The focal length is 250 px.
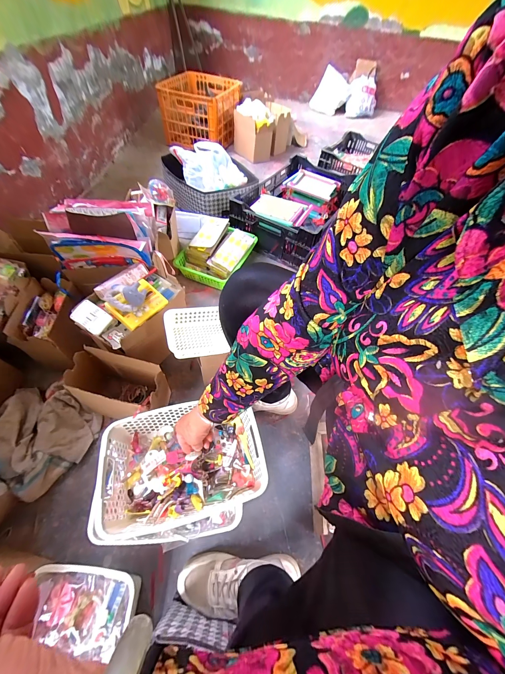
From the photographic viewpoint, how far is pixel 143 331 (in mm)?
614

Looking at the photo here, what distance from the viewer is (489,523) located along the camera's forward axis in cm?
13.1

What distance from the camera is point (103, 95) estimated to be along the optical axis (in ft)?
5.276

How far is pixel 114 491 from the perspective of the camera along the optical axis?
0.483 metres

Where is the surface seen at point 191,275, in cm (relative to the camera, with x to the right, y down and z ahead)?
(-23.8, -24.2, 97.2)

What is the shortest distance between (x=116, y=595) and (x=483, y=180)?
709 mm

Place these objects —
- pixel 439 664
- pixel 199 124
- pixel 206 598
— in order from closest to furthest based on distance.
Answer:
pixel 439 664 < pixel 206 598 < pixel 199 124

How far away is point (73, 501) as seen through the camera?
576mm

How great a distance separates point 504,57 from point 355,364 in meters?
0.190

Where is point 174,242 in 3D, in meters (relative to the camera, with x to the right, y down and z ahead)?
(-0.288, -0.349, 0.918)

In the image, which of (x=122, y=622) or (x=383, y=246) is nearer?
(x=383, y=246)

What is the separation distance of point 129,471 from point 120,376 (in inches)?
11.17

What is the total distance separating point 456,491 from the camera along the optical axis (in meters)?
0.146

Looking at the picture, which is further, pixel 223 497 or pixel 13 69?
pixel 13 69

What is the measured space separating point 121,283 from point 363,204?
0.604m

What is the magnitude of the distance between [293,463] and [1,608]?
60.4 cm

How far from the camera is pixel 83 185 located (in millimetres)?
1346

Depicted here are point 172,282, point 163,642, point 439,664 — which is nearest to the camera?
point 439,664

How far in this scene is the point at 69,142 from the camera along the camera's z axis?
4.110ft

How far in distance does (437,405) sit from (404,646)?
148mm

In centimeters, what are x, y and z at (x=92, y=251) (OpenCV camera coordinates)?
(-41.1, -21.9, 63.8)

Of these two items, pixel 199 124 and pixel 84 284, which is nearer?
pixel 84 284

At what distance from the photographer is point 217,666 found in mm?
138
